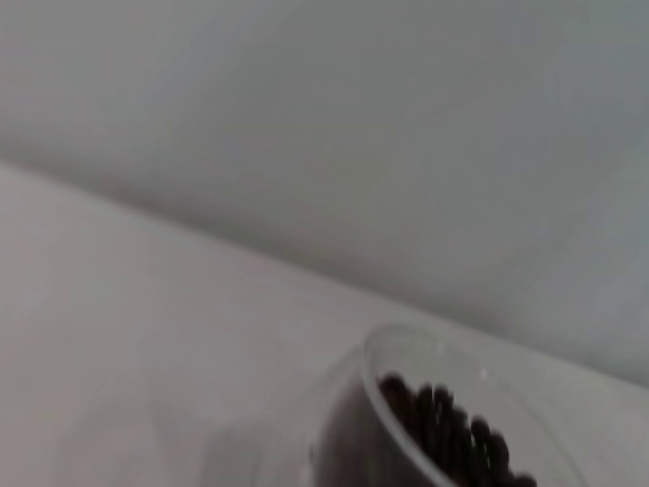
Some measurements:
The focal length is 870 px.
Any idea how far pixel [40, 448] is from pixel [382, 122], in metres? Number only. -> 0.262
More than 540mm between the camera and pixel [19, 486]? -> nope
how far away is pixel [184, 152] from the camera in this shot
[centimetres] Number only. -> 43.4
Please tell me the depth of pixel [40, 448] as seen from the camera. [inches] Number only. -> 10.6
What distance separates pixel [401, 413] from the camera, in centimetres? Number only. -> 30.0
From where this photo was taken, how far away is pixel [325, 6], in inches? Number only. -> 16.2
